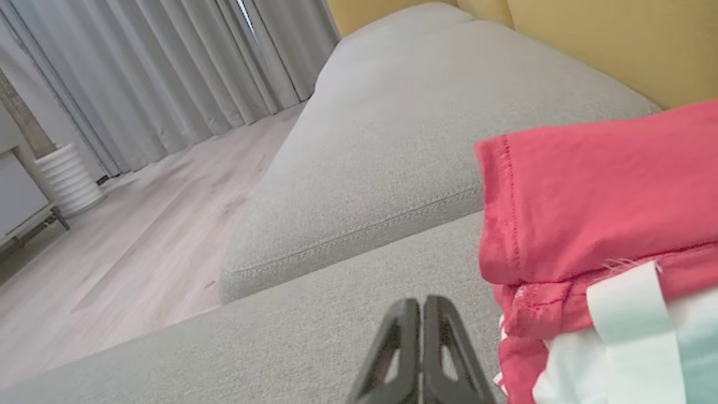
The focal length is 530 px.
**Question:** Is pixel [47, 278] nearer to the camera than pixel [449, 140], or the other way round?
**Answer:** pixel [449, 140]

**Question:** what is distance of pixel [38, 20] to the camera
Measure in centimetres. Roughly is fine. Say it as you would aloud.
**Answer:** three hundred sixty-three centimetres

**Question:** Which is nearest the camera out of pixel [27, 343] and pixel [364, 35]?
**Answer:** pixel [27, 343]

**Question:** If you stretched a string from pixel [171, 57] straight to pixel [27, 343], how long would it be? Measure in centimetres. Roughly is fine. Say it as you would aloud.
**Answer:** two hundred forty centimetres

